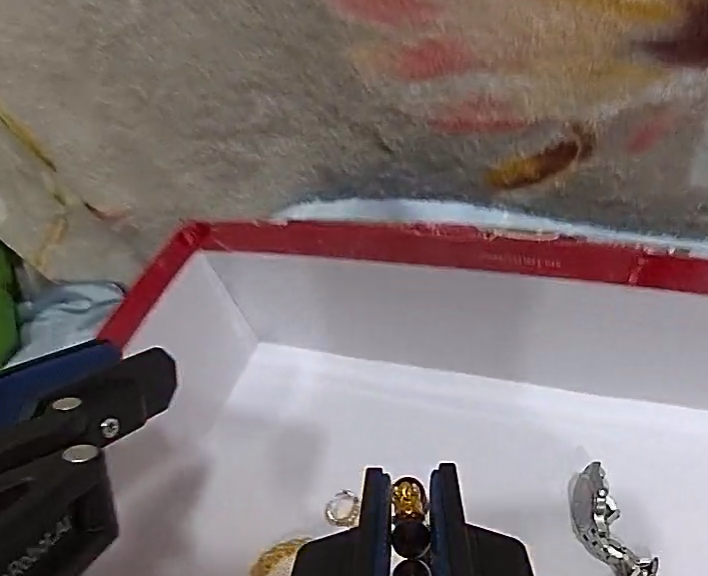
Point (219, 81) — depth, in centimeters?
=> The depth is 27.5 cm.
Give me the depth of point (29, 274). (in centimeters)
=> Depth: 45.2 cm.
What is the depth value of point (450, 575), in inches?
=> It's about 3.3 in away.
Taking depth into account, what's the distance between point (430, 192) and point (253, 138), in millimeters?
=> The distance is about 93 mm.
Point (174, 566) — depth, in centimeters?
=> 26.2 cm.
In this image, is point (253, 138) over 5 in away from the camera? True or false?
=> True.
